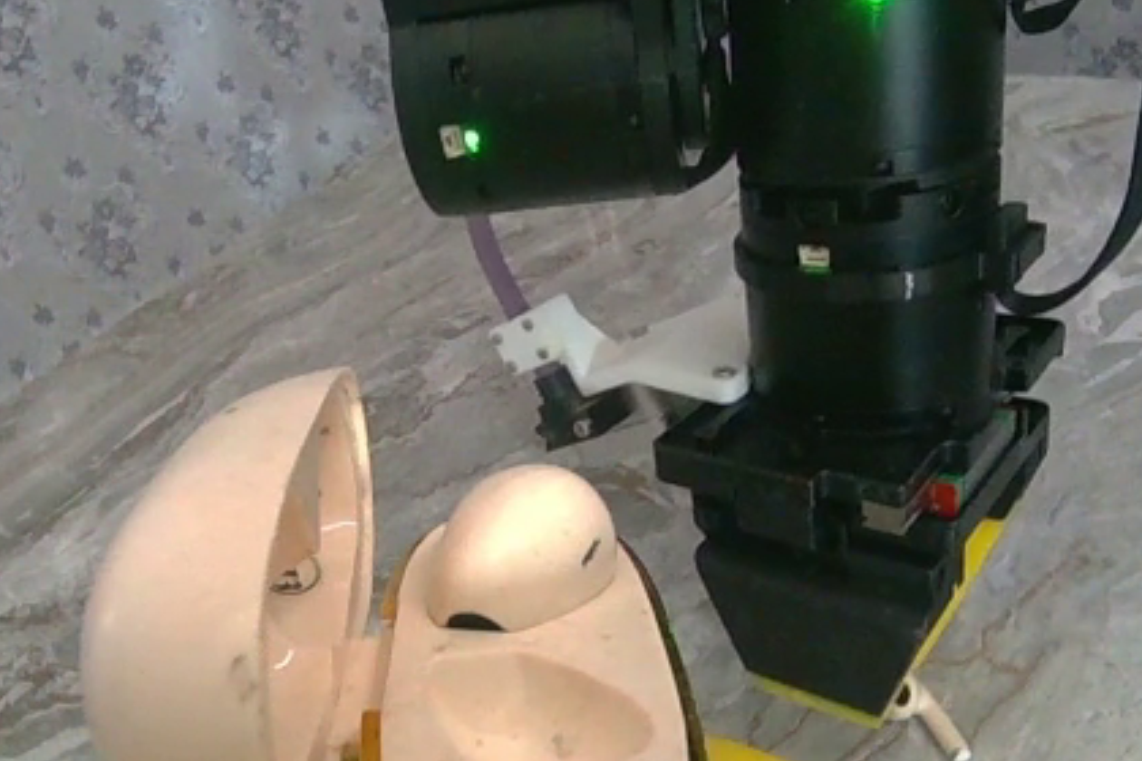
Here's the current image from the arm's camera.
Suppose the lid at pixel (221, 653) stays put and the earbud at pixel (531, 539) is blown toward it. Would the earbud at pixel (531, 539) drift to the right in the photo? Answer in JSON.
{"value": "no"}

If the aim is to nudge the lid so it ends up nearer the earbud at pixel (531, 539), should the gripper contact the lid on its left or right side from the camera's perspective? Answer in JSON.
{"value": "left"}

